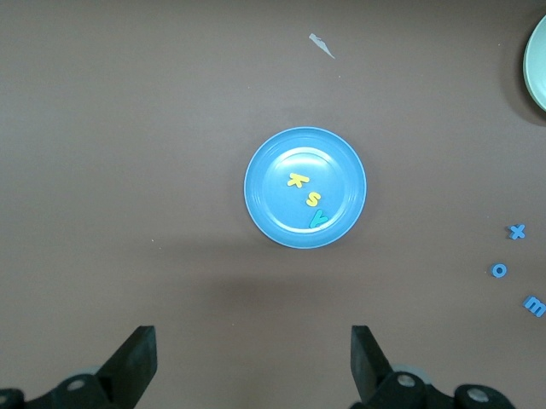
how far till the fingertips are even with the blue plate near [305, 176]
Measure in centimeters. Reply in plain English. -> I'd say 39.5cm.
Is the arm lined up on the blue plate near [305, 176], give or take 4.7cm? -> No.
